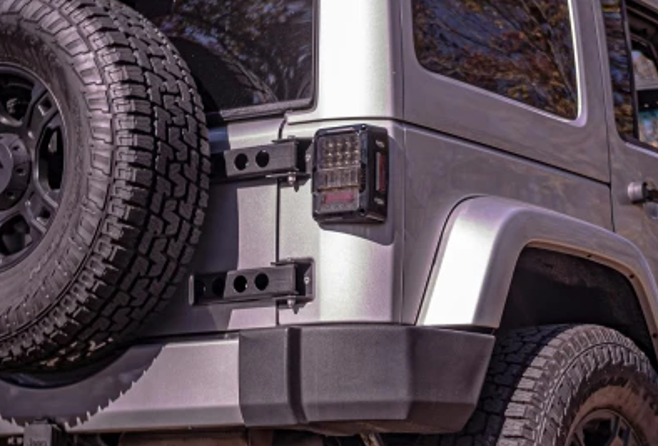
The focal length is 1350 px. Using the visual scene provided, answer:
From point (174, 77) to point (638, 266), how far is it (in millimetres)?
1592

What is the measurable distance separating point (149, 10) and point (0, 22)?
490 mm

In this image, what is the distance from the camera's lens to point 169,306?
147 inches

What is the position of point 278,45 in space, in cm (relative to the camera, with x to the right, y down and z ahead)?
(-14, -49, 379)

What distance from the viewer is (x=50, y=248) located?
3.56 metres

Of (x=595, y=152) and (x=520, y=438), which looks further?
(x=595, y=152)

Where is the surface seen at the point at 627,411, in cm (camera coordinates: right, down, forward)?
(91, 58, 407)

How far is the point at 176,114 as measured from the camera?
3595 mm

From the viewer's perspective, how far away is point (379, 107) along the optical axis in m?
3.57

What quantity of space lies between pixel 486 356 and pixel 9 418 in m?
1.40

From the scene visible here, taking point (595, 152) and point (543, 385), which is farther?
point (595, 152)

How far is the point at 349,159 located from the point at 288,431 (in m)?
0.79

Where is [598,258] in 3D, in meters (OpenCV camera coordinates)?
(0.82, 0.11, 4.06)

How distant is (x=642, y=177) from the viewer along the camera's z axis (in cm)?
462

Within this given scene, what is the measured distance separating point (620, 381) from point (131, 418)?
1438mm

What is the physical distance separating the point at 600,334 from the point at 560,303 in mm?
368

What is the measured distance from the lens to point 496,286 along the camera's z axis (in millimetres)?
3596

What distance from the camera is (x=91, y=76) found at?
11.7 ft

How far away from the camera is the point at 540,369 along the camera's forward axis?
3725 mm

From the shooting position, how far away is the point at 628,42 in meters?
4.83
